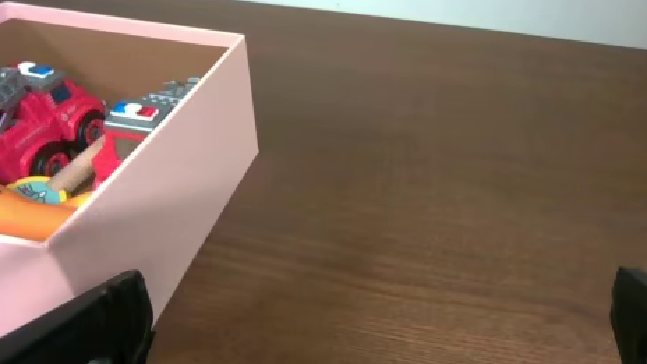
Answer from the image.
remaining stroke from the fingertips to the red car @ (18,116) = 7.7 inches
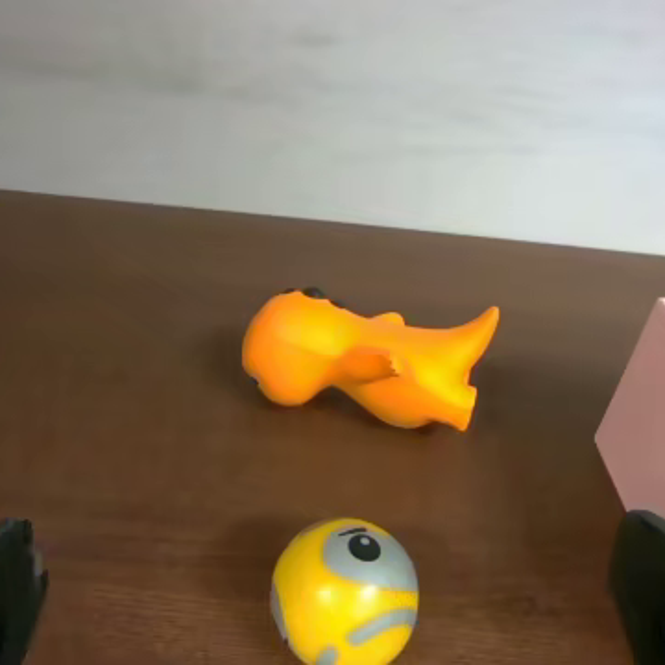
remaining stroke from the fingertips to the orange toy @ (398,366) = 8.3 inches
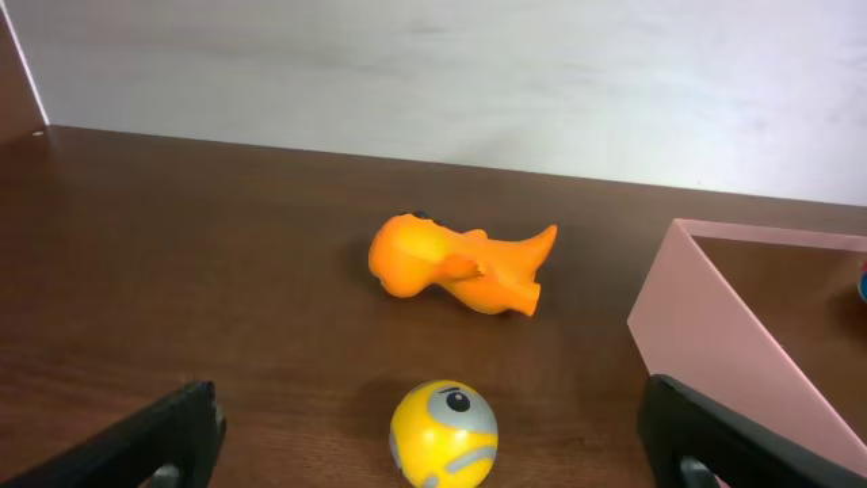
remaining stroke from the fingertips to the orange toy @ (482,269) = 8.3 inches
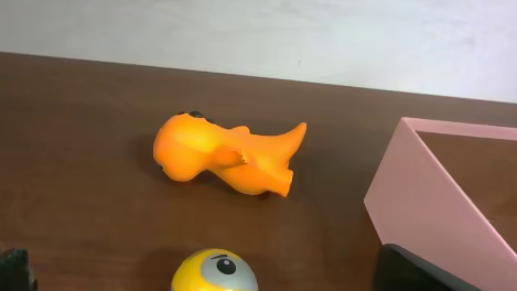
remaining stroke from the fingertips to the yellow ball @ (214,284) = 3.4 inches
